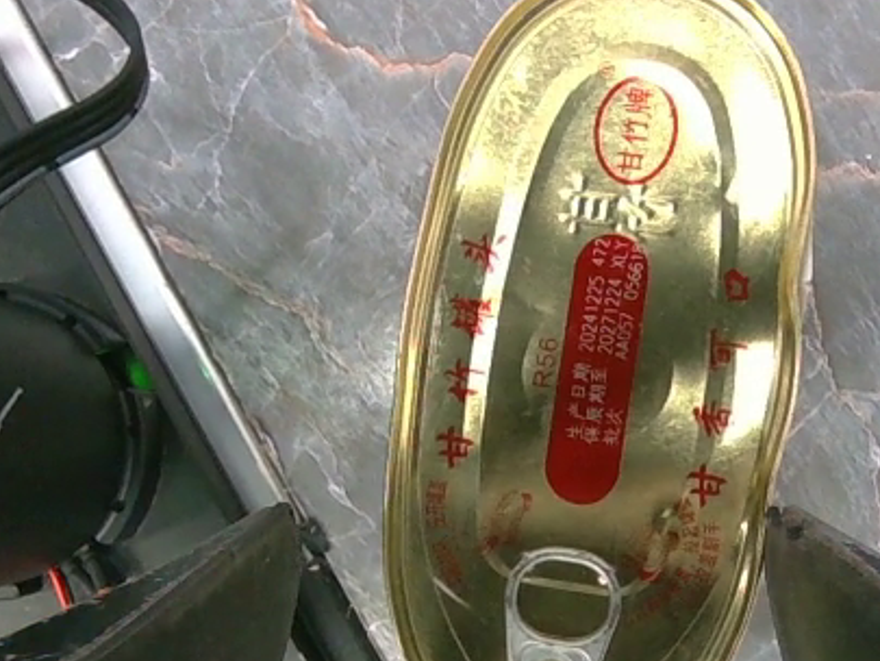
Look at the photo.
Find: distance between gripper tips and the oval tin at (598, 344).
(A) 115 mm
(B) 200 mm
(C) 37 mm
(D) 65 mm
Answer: C
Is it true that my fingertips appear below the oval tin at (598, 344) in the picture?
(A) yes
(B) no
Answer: A
